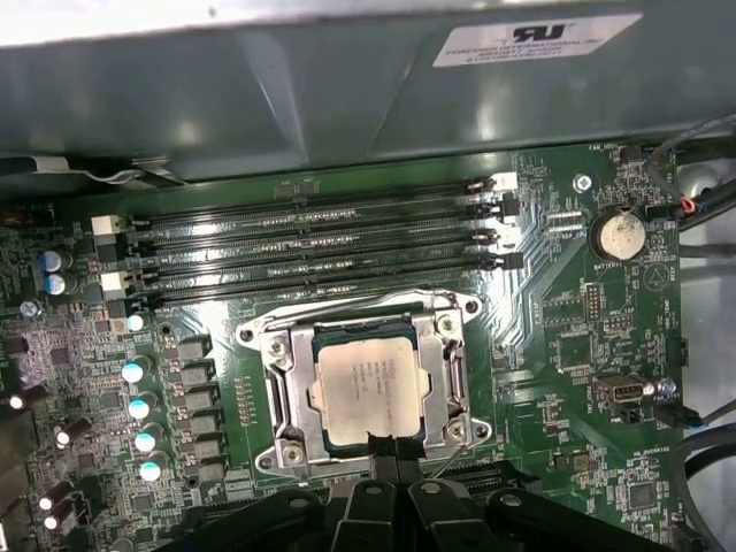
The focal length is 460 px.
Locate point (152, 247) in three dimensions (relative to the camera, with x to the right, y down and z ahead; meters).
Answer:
(-0.084, -0.014, 0.177)

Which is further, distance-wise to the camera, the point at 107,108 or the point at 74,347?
the point at 74,347

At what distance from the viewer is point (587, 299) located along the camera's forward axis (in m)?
0.200

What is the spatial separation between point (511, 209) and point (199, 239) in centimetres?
12.3

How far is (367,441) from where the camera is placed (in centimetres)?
19.0

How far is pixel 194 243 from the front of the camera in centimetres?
18.1

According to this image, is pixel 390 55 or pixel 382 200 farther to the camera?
pixel 382 200

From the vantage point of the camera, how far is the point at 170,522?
195mm

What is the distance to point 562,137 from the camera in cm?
17.6

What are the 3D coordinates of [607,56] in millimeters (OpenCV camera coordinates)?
(46, -43, 86)

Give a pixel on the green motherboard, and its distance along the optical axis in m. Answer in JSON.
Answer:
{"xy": [552, 323], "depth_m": 0.200}

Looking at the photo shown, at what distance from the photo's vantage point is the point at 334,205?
0.604ft

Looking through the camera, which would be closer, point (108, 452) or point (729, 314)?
point (108, 452)

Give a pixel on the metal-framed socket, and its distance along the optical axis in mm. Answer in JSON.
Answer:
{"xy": [277, 381], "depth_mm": 188}

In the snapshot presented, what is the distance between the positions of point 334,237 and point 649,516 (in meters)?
0.199

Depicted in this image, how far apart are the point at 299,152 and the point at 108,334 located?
110 mm

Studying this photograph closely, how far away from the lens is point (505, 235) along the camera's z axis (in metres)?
0.178

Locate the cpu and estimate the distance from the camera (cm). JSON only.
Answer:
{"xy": [368, 385], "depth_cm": 18.7}

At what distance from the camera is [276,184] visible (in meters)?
0.182

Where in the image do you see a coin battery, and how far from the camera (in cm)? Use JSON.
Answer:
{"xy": [621, 234], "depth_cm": 19.1}

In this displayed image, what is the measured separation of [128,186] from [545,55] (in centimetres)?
16.1
